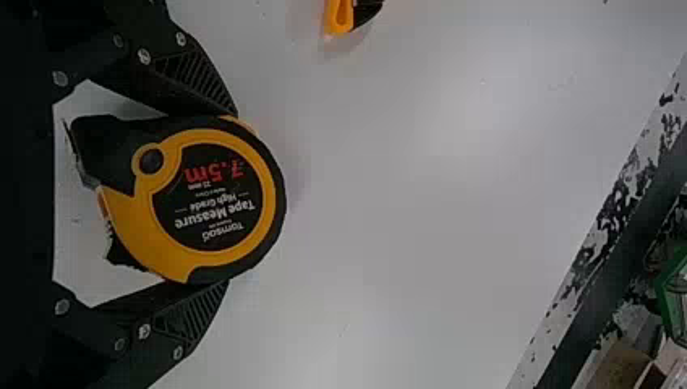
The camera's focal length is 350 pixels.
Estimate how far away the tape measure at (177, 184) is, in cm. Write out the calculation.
Actual size ≈ 6.5 cm
Opposite edges: (177, 119), (177, 281)
Apparent size = 281 - 119 = 162 px
Distance from the camera = focal length × actual size / apparent size = 350 × 6.5 / 162 = 14.0 cm
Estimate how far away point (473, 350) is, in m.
0.315
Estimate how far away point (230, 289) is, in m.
0.208
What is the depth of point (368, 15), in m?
0.193
